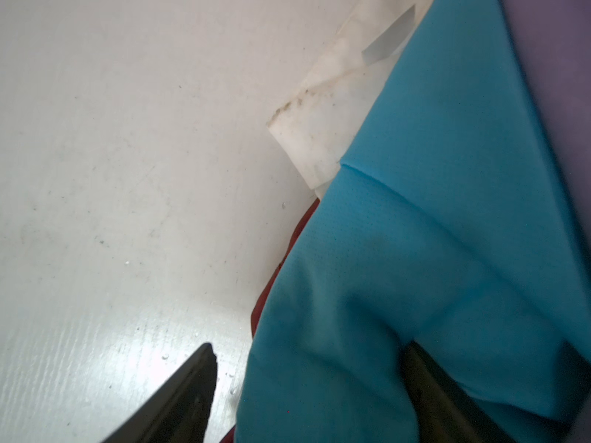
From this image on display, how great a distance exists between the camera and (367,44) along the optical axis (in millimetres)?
115

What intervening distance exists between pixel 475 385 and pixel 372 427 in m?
0.036

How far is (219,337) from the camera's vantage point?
0.464 feet

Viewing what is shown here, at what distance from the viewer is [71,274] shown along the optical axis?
0.140 metres

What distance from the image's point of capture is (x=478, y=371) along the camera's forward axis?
79 mm

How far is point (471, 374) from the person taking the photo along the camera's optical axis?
8.0 cm

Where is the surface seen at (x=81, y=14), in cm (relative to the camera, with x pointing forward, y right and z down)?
(14.0, -11.7, -10.7)

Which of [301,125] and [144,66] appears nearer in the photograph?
[301,125]

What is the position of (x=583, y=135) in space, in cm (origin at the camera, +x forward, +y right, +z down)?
(6.6, 8.2, -2.3)

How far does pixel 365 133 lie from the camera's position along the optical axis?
0.085m

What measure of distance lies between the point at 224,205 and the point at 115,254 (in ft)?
0.208

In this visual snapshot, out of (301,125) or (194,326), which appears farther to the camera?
(194,326)

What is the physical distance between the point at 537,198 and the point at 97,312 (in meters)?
0.200

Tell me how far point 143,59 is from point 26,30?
0.062 meters

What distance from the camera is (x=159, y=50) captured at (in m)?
0.141

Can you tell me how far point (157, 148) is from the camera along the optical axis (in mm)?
141

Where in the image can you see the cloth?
[426, 230]

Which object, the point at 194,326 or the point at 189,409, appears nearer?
the point at 189,409
